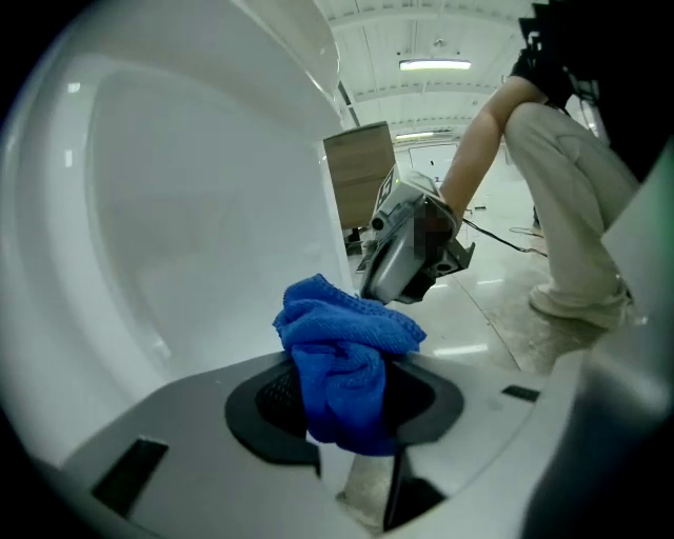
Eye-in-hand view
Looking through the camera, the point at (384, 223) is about 208 mm away.
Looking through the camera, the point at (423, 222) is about 155 mm away.
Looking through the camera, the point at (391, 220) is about 199 mm away.
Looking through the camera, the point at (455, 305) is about 360 mm away.
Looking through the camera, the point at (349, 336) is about 72 mm away.
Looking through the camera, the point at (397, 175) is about 172 mm away.
